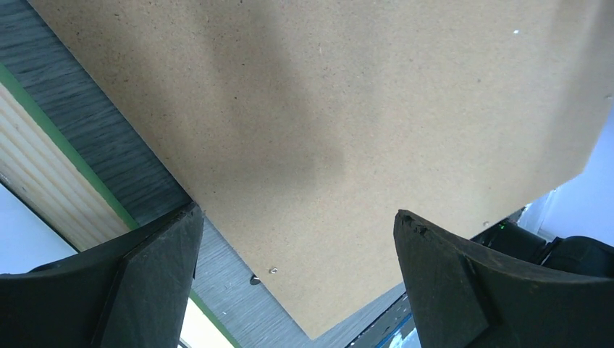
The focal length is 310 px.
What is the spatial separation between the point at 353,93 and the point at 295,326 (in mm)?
190

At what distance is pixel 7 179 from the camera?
0.306 ft

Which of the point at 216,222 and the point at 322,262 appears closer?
the point at 216,222

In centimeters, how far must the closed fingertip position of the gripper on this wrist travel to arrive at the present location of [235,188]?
3.5

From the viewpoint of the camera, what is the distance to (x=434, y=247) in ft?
0.341

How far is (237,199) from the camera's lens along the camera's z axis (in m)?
0.159

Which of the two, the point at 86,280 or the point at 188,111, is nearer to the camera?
the point at 86,280

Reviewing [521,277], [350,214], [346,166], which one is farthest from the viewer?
[350,214]

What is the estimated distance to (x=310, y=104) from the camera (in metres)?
0.156

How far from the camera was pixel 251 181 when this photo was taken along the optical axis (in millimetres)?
159

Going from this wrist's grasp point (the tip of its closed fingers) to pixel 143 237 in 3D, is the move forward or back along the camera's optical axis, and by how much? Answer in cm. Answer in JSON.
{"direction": "back", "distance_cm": 5.1}

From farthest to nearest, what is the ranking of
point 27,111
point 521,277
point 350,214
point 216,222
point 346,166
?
1. point 350,214
2. point 346,166
3. point 216,222
4. point 27,111
5. point 521,277

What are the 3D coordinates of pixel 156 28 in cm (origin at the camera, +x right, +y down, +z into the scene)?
(-5.2, -5.0, 10.7)

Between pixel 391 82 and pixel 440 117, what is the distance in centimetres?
6.0

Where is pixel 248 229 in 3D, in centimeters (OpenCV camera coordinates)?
(-3.2, 3.0, 17.3)

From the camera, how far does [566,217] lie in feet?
2.257

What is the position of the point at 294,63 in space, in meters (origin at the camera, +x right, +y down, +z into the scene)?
(-0.006, -0.050, 0.142)

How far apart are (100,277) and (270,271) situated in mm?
135

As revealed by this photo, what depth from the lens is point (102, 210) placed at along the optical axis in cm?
11.1

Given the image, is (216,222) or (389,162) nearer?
(216,222)

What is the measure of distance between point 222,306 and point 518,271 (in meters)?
0.166

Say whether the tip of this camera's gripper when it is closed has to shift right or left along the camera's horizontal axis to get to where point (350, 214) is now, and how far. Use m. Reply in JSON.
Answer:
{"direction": "right", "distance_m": 0.032}

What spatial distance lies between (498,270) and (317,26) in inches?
4.63

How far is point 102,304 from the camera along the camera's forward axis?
73mm

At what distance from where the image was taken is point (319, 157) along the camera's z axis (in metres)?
0.175

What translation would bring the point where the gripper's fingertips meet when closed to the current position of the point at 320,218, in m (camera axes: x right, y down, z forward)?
(0.012, 0.010, 0.051)
